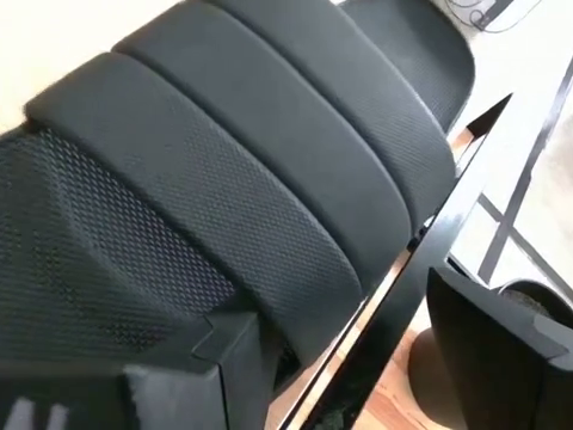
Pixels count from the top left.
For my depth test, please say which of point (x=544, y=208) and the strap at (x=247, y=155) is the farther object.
point (x=544, y=208)

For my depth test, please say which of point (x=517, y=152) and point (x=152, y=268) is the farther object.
point (x=517, y=152)

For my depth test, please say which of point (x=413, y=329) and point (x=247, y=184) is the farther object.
point (x=413, y=329)

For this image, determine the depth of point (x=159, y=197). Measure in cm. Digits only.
8.6

